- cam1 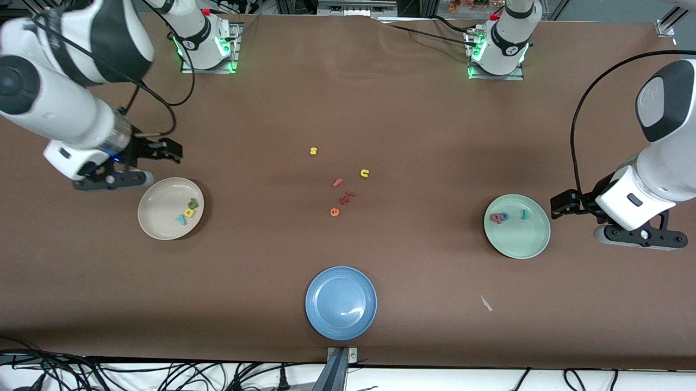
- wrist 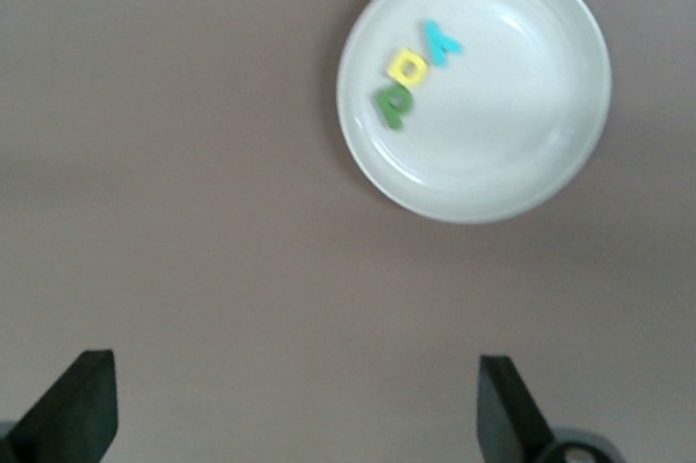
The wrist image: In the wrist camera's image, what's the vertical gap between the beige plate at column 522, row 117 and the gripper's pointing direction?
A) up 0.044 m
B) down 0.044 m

A)

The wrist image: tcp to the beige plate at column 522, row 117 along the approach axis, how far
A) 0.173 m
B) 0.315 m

B)

